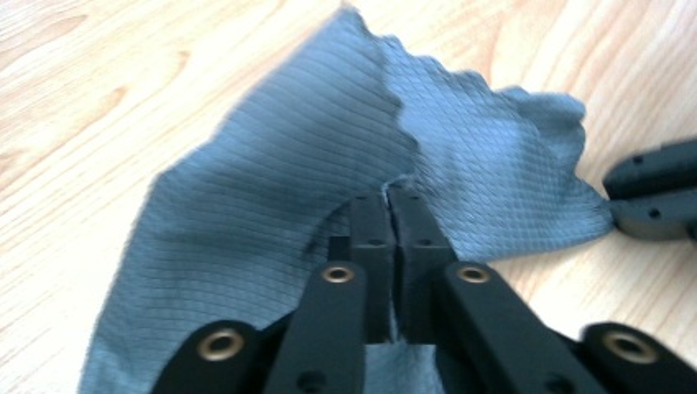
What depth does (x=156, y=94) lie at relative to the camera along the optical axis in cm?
15.8

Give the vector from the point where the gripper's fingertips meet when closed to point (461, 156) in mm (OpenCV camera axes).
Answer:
(27, -21, 1)

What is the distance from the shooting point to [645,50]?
0.175 m

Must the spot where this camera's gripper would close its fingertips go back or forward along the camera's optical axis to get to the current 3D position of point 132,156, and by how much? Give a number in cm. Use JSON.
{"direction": "forward", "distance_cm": 3.0}

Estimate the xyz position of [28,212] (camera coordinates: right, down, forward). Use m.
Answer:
(-0.119, 0.006, 0.132)

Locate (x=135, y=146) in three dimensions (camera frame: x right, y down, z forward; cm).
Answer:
(-8.7, -2.1, 14.5)

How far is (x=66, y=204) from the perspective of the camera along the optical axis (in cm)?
13.3

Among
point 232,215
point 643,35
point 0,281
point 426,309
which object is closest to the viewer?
point 426,309

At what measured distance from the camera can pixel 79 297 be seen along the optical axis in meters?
0.118

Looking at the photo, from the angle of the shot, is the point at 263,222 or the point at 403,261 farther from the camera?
the point at 263,222

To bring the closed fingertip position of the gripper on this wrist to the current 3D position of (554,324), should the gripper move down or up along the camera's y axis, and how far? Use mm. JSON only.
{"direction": "down", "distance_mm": 34}

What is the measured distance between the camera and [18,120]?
0.493 feet

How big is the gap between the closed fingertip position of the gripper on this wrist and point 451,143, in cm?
3.6

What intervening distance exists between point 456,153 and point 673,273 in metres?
0.090

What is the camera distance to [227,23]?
17.9 cm

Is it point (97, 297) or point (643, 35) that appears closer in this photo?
point (97, 297)

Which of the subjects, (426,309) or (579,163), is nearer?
(426,309)

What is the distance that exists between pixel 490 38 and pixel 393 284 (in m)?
0.151

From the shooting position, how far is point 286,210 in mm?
103

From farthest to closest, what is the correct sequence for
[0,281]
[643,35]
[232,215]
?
1. [643,35]
2. [0,281]
3. [232,215]

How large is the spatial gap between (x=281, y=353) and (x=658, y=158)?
0.142 metres

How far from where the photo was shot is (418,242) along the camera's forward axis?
78 mm

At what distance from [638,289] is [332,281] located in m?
0.117

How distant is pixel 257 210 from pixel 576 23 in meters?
0.191

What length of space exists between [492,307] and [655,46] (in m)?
0.196

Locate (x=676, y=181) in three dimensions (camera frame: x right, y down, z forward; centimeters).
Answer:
(11.0, -0.5, 11.9)

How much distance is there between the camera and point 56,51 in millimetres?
169
